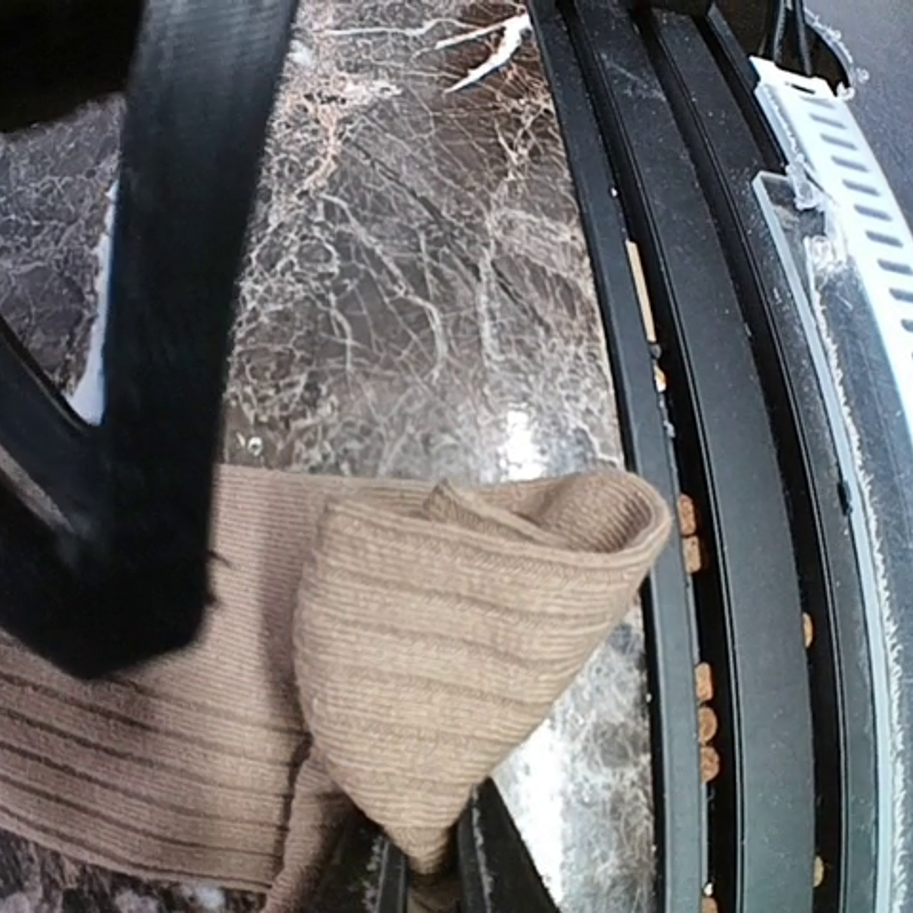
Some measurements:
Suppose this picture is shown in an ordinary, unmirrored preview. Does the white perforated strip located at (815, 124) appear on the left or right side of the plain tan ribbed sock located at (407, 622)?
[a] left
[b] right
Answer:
[b]
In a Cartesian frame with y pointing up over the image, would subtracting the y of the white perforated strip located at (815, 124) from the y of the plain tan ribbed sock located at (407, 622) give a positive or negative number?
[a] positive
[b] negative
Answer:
[b]
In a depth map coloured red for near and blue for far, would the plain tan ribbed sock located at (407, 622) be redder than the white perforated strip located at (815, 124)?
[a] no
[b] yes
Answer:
[b]
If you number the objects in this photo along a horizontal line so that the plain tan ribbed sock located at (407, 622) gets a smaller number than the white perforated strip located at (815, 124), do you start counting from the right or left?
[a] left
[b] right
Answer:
[a]
